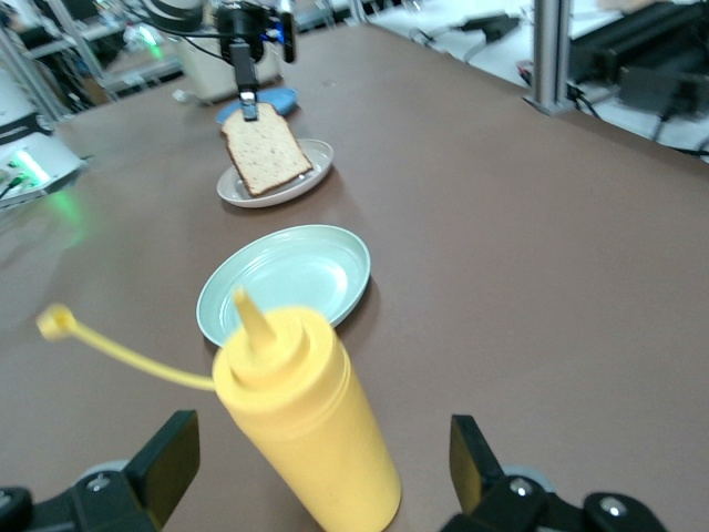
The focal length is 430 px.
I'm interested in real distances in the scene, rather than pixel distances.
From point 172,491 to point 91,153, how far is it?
1.243 m

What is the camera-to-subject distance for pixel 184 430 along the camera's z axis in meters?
0.136

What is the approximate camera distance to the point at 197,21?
65.7cm

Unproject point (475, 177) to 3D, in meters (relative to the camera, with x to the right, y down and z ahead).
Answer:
(0.160, -0.122, 0.579)

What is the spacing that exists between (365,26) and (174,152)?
93.6 centimetres

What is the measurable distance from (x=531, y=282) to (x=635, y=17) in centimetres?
66.5

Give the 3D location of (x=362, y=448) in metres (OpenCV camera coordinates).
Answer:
(0.003, 0.098, 0.231)

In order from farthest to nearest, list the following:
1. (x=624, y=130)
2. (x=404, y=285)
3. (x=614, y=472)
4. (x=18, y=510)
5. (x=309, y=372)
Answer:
(x=624, y=130)
(x=404, y=285)
(x=614, y=472)
(x=309, y=372)
(x=18, y=510)

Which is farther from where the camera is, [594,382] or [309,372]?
[594,382]

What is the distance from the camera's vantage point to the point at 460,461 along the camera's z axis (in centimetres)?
13.3

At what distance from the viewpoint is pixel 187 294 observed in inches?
21.18

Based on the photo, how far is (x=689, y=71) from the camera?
2.109 ft

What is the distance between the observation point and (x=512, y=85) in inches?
31.16

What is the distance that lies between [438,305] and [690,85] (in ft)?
1.518

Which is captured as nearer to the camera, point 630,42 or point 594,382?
point 594,382

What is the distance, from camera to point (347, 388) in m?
0.207

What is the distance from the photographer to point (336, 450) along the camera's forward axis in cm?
21.5
